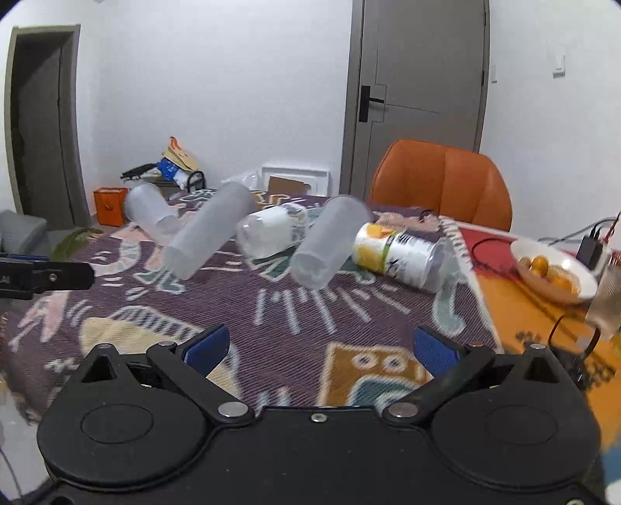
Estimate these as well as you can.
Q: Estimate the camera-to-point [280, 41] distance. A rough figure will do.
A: 144 cm
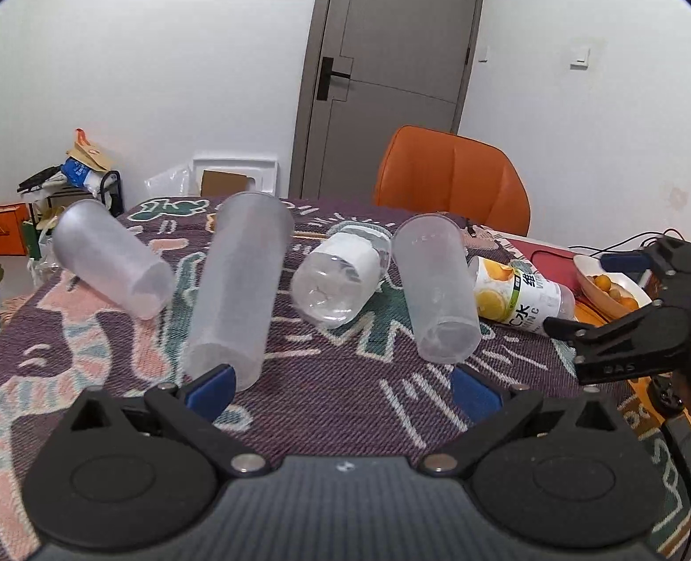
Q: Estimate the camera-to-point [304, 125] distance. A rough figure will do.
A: 152 cm
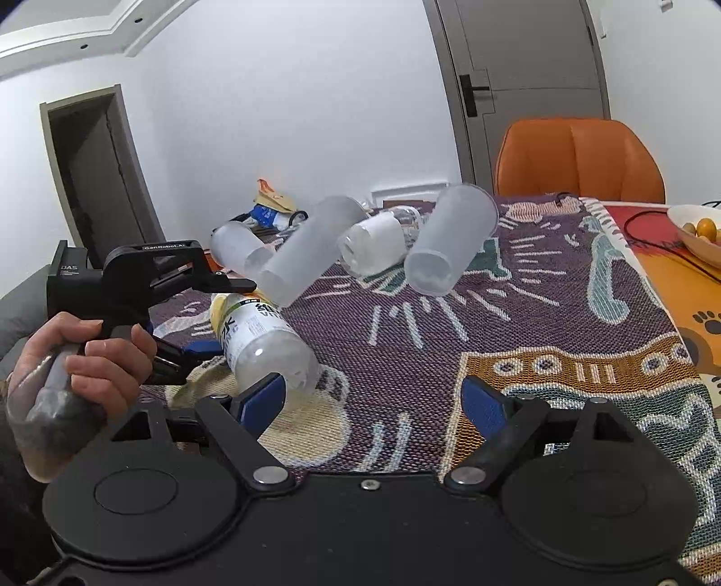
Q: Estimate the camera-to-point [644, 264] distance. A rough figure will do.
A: 30 cm
